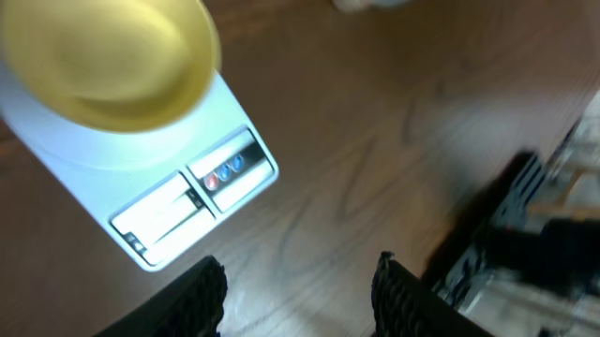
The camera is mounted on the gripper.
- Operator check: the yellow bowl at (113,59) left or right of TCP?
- Left.
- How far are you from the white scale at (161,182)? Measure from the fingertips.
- 20.1 centimeters.
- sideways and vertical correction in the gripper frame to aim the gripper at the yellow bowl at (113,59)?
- Left by 13.7 centimeters, up by 4.7 centimeters.
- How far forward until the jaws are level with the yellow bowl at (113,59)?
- 16.1 centimeters.
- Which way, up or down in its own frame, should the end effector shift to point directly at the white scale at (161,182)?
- Down.
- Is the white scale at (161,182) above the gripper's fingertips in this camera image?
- Yes.
